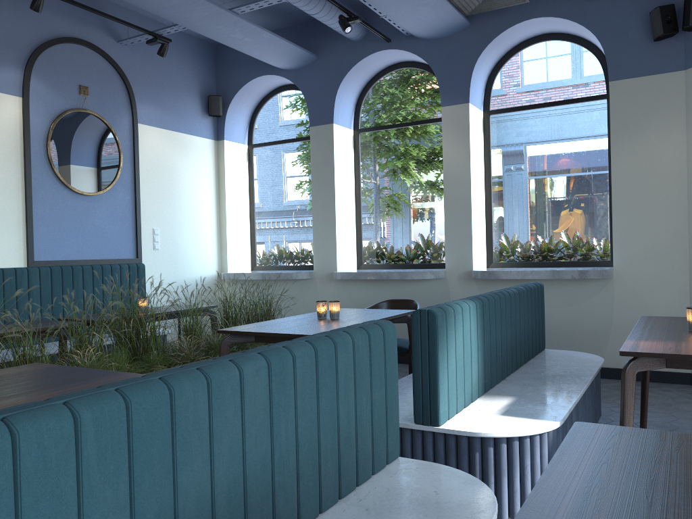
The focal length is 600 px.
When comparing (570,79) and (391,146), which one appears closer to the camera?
(570,79)

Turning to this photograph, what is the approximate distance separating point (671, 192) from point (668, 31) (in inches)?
52.9

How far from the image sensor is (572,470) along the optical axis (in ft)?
3.90

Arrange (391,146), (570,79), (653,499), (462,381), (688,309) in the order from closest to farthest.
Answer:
(653,499)
(462,381)
(688,309)
(570,79)
(391,146)

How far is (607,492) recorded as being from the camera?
108 centimetres

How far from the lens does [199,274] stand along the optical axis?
7.32m

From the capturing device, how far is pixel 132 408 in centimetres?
114

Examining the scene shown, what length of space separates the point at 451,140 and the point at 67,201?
3.84m

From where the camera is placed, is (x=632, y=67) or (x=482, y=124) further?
(x=482, y=124)

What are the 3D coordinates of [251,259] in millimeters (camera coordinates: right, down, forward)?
(-1264, 5, 8034)

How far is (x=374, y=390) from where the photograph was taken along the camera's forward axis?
201cm

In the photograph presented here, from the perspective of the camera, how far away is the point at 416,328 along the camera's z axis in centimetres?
258

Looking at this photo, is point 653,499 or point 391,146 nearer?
point 653,499

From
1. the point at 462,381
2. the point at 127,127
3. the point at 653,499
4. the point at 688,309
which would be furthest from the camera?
the point at 127,127

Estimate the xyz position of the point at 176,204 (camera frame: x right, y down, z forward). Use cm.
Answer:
(-198, -65, 702)

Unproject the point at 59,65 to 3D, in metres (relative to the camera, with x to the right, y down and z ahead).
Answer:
(-2.74, -1.86, 5.73)

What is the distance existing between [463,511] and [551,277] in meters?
4.00

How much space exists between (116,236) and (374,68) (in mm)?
3428

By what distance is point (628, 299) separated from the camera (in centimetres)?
535

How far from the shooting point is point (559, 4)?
5582 mm

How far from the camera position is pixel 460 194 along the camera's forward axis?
6.09 m

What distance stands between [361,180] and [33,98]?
11.6 ft

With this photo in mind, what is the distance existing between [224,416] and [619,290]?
4.87 metres
